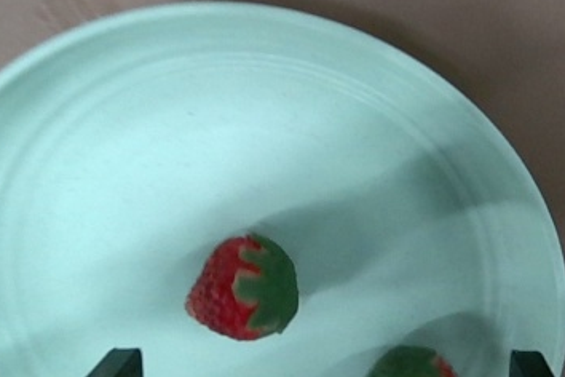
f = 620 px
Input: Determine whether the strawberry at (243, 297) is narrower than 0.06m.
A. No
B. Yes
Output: B
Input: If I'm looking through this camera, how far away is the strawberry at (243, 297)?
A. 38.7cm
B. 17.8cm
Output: B
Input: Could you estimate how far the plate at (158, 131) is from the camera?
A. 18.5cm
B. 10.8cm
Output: A
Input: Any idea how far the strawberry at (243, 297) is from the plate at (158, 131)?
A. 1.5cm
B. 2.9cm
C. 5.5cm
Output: C
